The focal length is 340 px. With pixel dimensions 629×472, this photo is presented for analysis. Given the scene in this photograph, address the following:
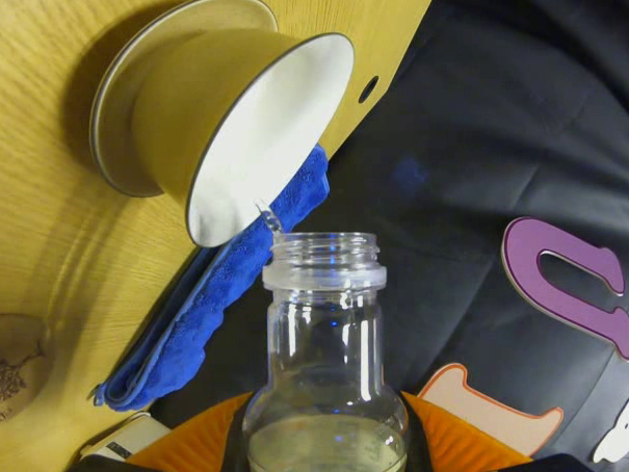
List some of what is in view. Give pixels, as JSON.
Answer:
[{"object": "clear water bottle", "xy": [325, 384]}]

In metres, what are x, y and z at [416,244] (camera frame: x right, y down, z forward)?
(0.177, 0.017, 0.556)

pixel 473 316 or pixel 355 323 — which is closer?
pixel 355 323

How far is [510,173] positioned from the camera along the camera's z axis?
0.494 m

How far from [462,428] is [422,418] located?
16 millimetres

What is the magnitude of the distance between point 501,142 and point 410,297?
1.179ft

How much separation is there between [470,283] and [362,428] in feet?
1.673

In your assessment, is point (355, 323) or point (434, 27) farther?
point (434, 27)

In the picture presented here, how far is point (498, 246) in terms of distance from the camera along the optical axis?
0.510 metres

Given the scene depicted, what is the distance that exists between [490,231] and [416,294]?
7.24 inches

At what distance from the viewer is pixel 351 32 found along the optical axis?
26.7 centimetres

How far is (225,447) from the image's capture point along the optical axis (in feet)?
0.274

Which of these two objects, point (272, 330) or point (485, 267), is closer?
point (272, 330)

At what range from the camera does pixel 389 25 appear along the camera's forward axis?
12.86 inches

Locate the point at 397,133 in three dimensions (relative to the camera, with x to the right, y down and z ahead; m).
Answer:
(0.148, -0.212, 0.560)

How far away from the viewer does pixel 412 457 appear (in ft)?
0.259

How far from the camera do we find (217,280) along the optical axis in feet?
1.116

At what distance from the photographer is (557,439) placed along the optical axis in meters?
0.485
